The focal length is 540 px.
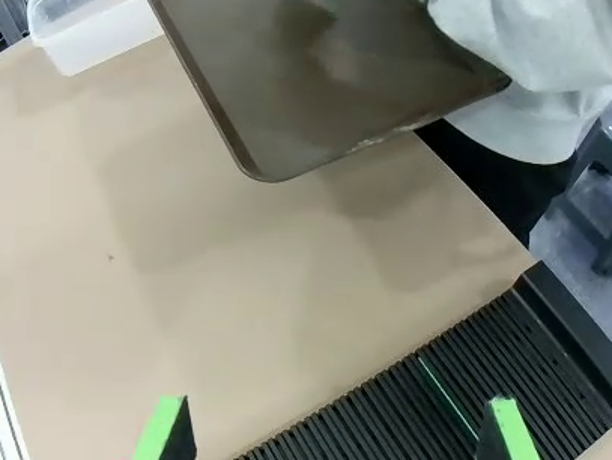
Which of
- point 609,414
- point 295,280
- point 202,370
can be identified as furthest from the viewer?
point 295,280

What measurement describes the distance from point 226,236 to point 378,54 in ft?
0.883

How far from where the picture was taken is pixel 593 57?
0.394 metres

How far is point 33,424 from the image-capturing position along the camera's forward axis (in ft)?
1.723

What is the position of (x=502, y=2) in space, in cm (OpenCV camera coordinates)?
(15.8, -18.8, 39.3)

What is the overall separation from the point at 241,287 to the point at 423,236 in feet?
0.695

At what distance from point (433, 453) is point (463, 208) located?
28.9 centimetres

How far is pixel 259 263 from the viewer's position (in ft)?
1.980

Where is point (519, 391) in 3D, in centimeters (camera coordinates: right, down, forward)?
(20.5, 15.4, 47.2)

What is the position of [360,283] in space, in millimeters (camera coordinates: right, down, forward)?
(58, 57, 576)

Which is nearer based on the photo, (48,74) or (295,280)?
(295,280)

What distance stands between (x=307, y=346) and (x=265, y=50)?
31.2cm

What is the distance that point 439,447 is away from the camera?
0.456 meters

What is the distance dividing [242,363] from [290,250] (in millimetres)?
141

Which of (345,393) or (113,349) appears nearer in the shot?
(345,393)

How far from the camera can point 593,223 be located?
148.7 centimetres

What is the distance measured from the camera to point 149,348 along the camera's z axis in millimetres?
561

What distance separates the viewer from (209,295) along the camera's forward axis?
589 mm

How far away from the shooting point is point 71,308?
0.598 meters

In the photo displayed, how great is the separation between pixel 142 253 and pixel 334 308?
9.60 inches

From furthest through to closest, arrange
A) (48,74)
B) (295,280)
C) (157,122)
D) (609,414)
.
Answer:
1. (48,74)
2. (157,122)
3. (295,280)
4. (609,414)

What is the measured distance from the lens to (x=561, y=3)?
1.229ft

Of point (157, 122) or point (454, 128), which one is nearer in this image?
point (454, 128)
